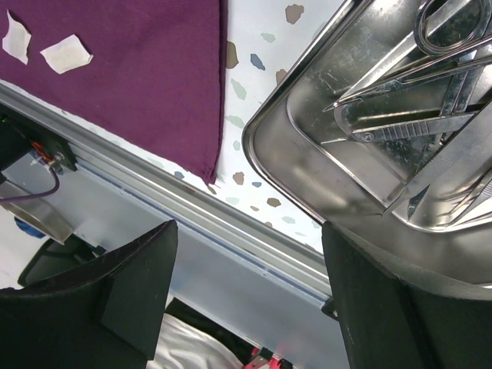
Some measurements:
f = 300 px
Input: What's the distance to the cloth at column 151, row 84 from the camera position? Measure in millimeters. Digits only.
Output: 240
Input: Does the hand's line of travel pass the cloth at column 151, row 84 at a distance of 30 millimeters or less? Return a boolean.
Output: False
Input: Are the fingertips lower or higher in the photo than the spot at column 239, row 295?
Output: Higher
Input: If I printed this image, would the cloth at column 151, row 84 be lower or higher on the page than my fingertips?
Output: Higher
